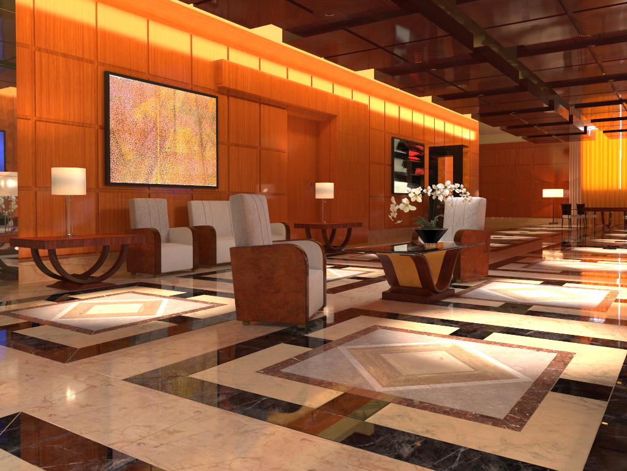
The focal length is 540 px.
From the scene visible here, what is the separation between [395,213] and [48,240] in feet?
11.3

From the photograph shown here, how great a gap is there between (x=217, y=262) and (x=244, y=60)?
3607 mm

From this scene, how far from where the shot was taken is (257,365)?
117 inches

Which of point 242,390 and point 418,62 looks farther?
point 418,62

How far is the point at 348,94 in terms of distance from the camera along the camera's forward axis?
1196 cm

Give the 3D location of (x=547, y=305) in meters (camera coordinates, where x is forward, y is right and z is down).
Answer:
(4.74, 2.05, 0.80)

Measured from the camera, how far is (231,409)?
234 centimetres

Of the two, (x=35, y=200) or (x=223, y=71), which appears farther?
(x=223, y=71)

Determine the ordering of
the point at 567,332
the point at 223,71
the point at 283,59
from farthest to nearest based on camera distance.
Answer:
the point at 283,59 → the point at 223,71 → the point at 567,332

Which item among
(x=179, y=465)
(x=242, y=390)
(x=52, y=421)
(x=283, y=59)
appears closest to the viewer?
(x=179, y=465)

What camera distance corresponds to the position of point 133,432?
211cm

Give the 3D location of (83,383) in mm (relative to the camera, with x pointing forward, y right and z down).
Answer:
(2684, -1137, 839)

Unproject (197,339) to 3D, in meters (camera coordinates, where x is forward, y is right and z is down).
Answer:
(3.56, -0.76, 0.82)

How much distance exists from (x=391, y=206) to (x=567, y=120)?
40.9 feet

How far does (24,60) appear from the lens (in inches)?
240

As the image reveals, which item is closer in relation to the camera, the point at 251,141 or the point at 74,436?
the point at 74,436

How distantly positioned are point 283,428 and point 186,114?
6547mm

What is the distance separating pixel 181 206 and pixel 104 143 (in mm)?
1523

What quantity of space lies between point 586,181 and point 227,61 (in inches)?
780

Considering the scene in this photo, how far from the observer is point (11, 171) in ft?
19.5

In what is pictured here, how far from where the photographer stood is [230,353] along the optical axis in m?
3.22

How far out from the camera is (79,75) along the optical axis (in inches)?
262

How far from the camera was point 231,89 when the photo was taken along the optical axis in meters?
8.75
